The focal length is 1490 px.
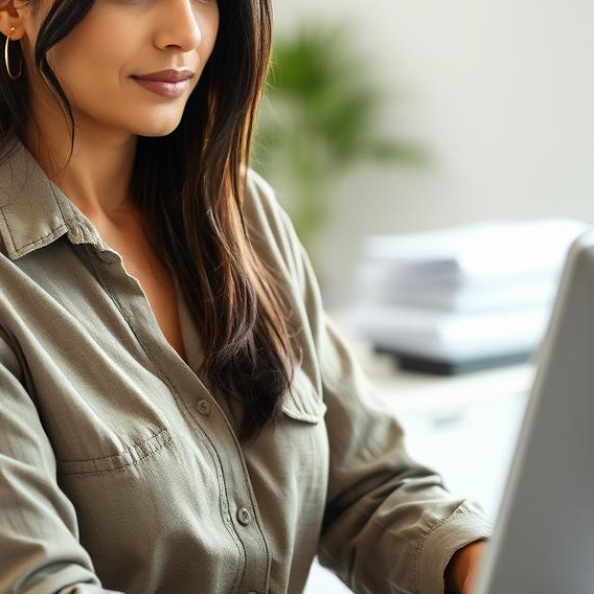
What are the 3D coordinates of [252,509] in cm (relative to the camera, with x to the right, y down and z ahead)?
(-4, 20, 141)

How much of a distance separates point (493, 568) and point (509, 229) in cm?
176

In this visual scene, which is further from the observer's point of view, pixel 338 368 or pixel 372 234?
pixel 372 234

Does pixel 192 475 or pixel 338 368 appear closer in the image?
pixel 192 475

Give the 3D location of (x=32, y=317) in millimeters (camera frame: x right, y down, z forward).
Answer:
(-230, 18, 1294)

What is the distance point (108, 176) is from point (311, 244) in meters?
2.29

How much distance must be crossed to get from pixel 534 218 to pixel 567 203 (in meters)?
0.11

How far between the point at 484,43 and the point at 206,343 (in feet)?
6.76

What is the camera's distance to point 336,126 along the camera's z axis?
3592 mm

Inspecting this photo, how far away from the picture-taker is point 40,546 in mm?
1127

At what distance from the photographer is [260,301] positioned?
60.1 inches

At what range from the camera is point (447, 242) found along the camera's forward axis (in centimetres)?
245

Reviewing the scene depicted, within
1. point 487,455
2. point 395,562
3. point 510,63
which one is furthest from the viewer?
point 510,63

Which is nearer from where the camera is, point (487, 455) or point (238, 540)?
point (238, 540)

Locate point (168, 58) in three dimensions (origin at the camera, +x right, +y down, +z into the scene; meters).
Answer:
(-0.12, -0.22, 1.38)

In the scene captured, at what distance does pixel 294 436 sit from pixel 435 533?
16 cm

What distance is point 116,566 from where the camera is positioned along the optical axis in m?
1.30

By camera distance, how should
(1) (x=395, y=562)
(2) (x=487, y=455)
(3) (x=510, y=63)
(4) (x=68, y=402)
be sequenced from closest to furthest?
(4) (x=68, y=402) < (1) (x=395, y=562) < (2) (x=487, y=455) < (3) (x=510, y=63)

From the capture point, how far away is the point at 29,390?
4.14 feet

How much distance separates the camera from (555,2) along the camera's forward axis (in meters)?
3.22

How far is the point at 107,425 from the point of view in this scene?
1.29 meters

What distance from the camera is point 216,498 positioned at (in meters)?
1.38

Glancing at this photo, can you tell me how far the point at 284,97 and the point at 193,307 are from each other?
2.24 m
